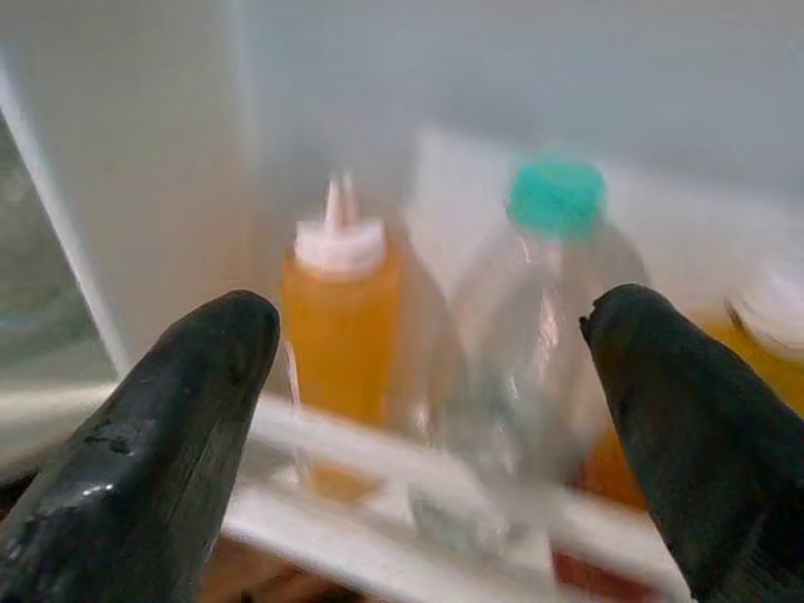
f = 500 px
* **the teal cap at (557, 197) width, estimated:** 27 millimetres
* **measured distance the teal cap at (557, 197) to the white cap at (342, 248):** 79 millimetres
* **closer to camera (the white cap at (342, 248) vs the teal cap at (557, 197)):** The teal cap
